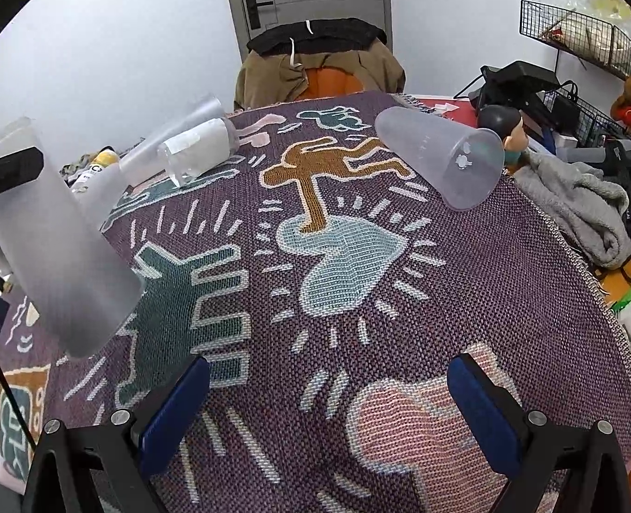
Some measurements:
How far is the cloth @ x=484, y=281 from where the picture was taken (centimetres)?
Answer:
About 19.4 centimetres
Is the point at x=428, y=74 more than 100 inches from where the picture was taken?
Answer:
Nope
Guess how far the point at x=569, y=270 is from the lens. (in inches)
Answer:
About 6.8 inches
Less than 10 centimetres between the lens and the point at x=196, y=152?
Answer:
Nope
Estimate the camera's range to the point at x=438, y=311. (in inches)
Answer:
About 7.3 inches
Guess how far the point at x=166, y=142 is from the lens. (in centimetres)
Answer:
About 31.5 centimetres
